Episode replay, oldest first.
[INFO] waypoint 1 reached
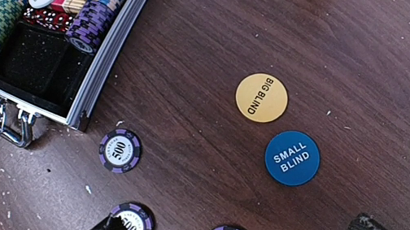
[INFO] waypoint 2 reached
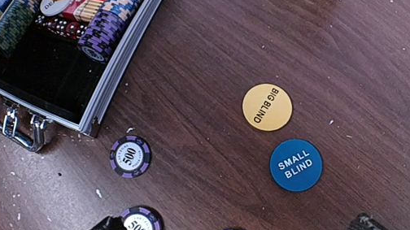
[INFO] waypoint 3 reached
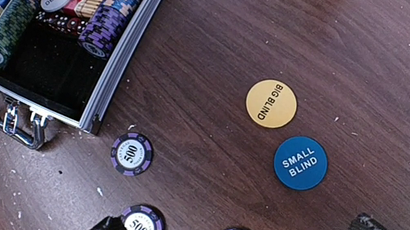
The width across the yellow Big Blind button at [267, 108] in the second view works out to 48 mm.
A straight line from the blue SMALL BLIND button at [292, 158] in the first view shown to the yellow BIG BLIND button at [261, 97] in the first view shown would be 61 mm long.
